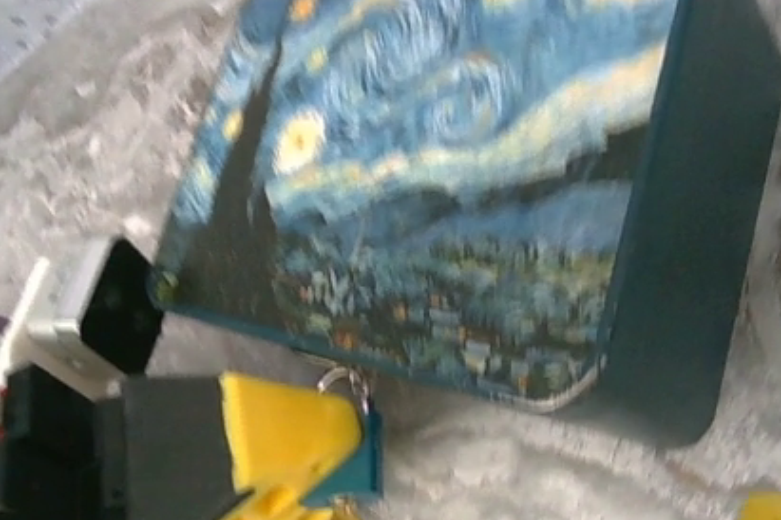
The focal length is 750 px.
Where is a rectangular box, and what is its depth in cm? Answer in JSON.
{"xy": [449, 162], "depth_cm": 18.3}
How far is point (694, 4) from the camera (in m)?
0.155
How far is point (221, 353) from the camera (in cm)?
33.9
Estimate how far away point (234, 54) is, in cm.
27.1
